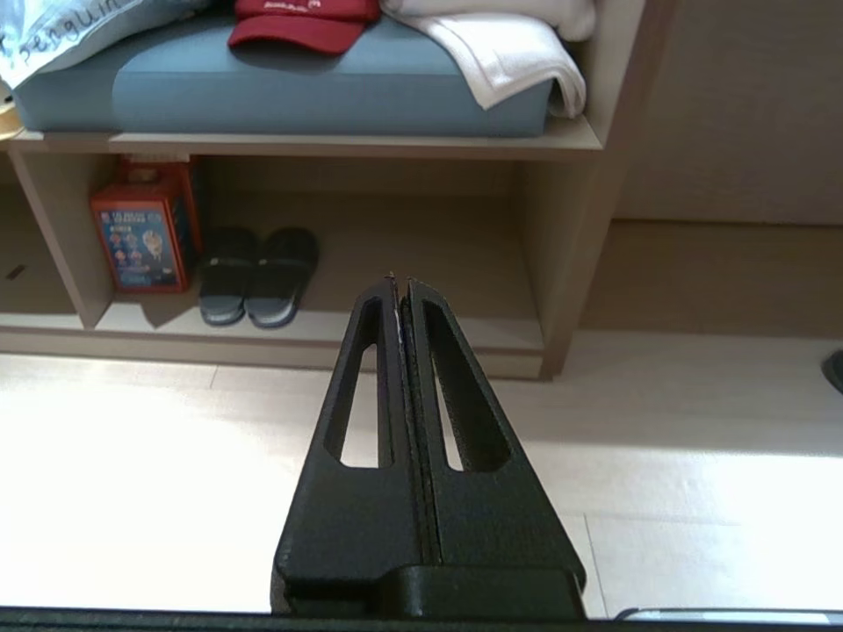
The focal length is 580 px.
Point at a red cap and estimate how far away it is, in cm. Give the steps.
Position in the image: (302, 29)
Opposite edges: (235, 27), (364, 27)
Apparent span = 364 - 235 = 129 px
True span ≈ 16.8 cm
Depth = focal length * true span / apparent span = 580 * 16.8 / 129 = 75.5 cm
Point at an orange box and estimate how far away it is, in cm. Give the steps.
Position in the image: (142, 222)
Opposite edges: (134, 184), (156, 291)
Apparent span = sqrt((156 - 134)^2 + (291 - 184)^2) = 109 px
True span ≈ 19.8 cm
Depth = focal length * true span / apparent span = 580 * 19.8 / 109 = 105.4 cm
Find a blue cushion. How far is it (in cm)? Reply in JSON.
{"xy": [166, 82], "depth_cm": 73.5}
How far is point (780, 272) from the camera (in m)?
1.19
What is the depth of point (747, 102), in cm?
115.4
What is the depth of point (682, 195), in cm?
129.6
